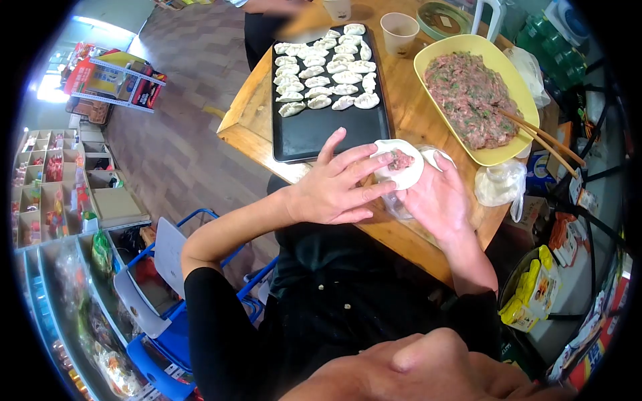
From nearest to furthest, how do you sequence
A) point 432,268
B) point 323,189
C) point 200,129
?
point 323,189 < point 432,268 < point 200,129

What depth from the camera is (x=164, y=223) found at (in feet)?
2.636

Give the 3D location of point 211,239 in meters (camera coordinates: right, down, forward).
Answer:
(-0.185, 0.057, 0.294)

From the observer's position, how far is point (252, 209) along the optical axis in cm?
30.4

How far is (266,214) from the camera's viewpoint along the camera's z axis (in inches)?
11.86

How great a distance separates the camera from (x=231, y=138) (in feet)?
1.405

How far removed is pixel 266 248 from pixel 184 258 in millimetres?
844

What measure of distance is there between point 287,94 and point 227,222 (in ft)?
0.891

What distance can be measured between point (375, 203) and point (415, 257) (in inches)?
5.25

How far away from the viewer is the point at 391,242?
37.3cm

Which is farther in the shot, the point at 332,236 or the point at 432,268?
the point at 332,236

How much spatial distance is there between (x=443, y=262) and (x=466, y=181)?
6.51 inches

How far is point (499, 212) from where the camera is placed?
1.048 feet

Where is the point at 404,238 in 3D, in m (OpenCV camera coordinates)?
(0.150, 0.066, 0.368)

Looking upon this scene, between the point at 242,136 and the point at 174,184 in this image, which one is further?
the point at 174,184

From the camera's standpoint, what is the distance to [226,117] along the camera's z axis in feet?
1.397

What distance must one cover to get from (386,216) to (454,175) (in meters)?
0.164

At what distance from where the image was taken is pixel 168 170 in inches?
50.54

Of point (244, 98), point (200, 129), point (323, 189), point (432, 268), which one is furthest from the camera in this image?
point (200, 129)

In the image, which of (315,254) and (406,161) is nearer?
(406,161)

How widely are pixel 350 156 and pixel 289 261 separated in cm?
37.5

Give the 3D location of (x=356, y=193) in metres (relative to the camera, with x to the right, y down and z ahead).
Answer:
(0.039, -0.013, 0.258)

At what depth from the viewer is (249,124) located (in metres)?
0.414
